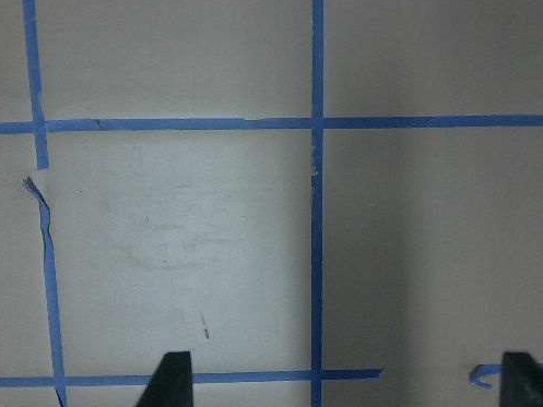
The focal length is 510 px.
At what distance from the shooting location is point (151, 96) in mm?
445

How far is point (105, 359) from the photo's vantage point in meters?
0.493

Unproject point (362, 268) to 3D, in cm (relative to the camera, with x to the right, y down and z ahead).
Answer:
(8.5, 6.1, 47.1)

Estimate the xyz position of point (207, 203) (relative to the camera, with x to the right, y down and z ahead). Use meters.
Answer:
(-0.058, 0.000, 0.462)

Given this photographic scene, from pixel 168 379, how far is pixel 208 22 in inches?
14.17

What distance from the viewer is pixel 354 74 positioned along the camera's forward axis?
0.437 meters

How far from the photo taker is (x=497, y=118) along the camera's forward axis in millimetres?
441

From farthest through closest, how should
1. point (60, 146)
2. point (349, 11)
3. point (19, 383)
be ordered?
point (19, 383)
point (60, 146)
point (349, 11)

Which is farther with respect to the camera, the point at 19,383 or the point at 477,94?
the point at 19,383

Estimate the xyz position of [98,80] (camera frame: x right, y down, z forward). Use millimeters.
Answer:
(-148, -107, 443)

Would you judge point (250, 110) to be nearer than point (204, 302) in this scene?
Yes

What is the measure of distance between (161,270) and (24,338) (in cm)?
14.4

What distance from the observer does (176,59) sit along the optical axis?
1.436 ft

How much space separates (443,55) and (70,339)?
0.428 meters

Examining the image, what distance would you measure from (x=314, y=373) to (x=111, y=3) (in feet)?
1.250

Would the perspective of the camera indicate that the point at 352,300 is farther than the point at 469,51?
Yes

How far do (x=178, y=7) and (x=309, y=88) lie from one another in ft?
0.428

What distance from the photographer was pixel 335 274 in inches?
18.60

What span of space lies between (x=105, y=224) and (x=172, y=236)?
0.197ft

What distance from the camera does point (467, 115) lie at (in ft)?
1.448

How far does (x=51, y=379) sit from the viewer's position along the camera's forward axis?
0.498 metres

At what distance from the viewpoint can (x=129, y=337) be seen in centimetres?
48.9

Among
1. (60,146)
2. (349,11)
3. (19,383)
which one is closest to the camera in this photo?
(349,11)
